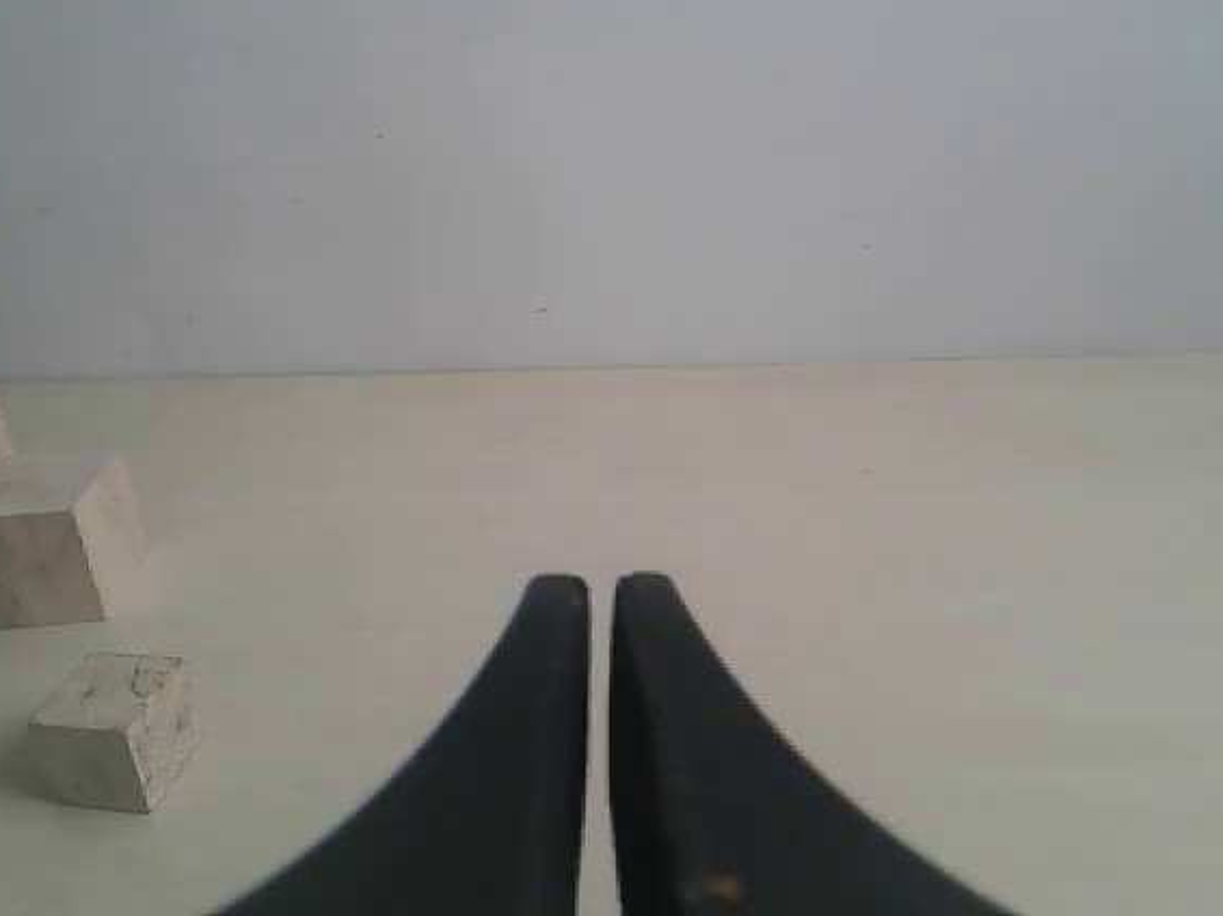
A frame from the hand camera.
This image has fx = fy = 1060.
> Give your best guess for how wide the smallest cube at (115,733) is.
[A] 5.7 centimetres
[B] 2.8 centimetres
A
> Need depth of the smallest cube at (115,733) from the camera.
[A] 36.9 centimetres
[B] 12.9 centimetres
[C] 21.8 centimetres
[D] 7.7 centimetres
A
